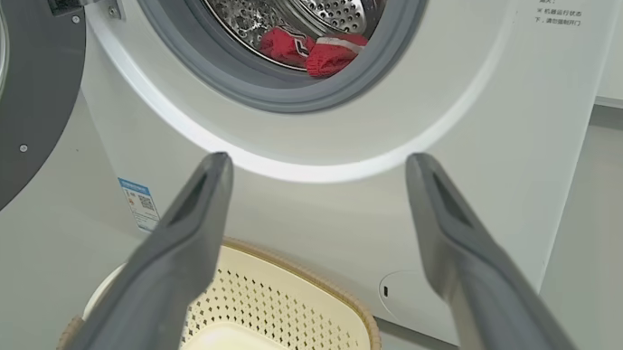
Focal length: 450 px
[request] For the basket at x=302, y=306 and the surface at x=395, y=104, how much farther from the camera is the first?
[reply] ~11.4 cm
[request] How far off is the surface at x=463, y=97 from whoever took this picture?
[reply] ~37.0 cm
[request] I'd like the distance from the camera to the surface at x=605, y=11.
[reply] ~28.4 cm
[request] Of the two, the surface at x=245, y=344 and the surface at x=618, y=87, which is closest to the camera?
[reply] the surface at x=245, y=344
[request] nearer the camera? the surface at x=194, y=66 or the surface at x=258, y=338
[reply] the surface at x=194, y=66
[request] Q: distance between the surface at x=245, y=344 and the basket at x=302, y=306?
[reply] ~11.5 cm
